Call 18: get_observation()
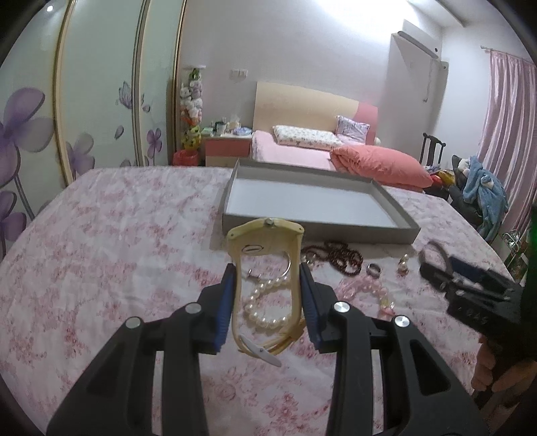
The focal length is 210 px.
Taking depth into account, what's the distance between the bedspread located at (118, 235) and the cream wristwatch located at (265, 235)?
I get 0.25 meters.
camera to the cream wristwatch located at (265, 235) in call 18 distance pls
The depth is 0.12 meters.
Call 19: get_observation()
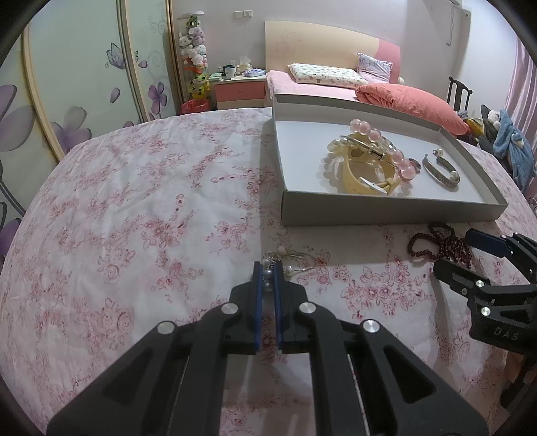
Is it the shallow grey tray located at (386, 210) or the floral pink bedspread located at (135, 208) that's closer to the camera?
The closer one is the shallow grey tray.
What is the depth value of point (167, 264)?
Roughly 0.13 meters.
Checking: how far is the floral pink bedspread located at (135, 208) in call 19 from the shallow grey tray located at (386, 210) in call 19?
Close to 0.22 meters.
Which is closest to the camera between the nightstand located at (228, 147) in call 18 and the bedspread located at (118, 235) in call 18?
The bedspread, it seems.
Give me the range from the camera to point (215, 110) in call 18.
About 1.97 meters from the camera.
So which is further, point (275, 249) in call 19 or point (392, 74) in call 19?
That's point (392, 74) in call 19.
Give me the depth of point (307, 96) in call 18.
It's about 1.93 meters away.
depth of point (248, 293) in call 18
The depth is 0.21 meters.
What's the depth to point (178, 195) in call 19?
Approximately 0.17 meters.
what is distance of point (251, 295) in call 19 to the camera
Roughly 0.09 meters from the viewpoint.
